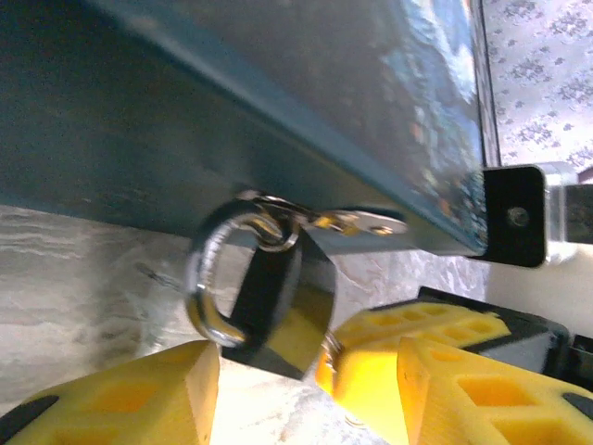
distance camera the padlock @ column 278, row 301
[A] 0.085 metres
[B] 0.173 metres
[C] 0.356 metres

A

